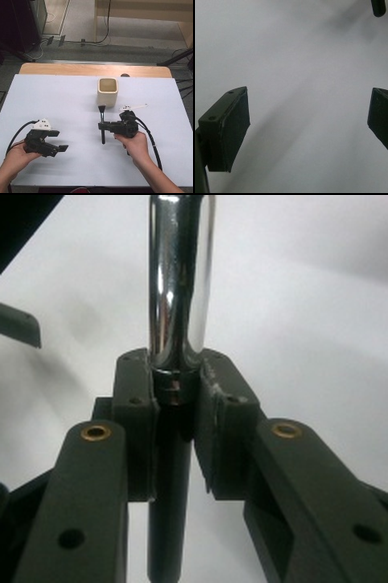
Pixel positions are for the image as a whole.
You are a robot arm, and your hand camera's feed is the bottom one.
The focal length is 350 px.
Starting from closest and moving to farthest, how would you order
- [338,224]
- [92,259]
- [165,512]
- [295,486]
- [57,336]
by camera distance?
[295,486] < [165,512] < [338,224] < [57,336] < [92,259]

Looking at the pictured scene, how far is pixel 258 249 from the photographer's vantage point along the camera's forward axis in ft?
0.724

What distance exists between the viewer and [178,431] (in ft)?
0.315

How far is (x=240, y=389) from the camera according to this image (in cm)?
8.5

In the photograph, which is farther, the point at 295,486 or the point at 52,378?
the point at 52,378

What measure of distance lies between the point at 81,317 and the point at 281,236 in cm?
16.5

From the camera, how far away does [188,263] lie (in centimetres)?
7.4

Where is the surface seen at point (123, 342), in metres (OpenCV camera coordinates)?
(-0.050, -0.033, 0.244)

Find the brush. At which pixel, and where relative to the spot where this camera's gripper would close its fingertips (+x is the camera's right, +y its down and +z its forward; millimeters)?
[178,284], offset (4, -29, -37)

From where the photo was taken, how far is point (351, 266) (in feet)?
0.602

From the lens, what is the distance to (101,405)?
8.8 cm

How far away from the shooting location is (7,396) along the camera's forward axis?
0.952 feet

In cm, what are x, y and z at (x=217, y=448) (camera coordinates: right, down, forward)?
(0.5, 1.4, 8.2)

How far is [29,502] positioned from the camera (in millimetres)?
63

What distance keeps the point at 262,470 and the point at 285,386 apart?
0.104 meters

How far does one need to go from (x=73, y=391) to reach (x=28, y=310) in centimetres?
14.9

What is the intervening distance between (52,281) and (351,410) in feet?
1.006
